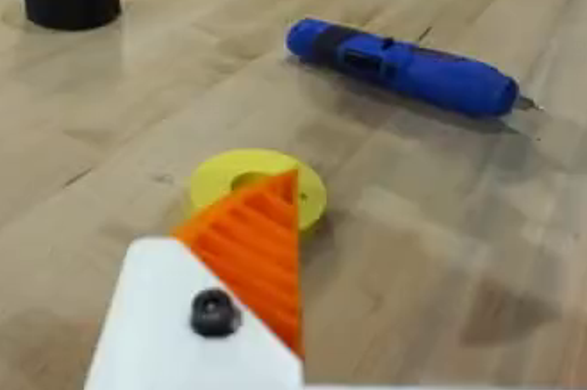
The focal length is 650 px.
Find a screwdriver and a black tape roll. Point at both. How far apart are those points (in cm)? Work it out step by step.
Screwdriver: at (454, 82), depth ~ 54.2 cm
Black tape roll: at (74, 2), depth ~ 58.2 cm
Gap across the image ~ 34.0 cm
Depth gap = 58.2 - 54.2 = 4.0 cm
Distance = sqrt(gap across the image**2 + depth gap**2) = sqrt(34.0**2 + 4.0**2) = 34.2 cm
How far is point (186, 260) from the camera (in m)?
0.15
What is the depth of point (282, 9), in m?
0.70
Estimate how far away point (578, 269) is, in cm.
42.5
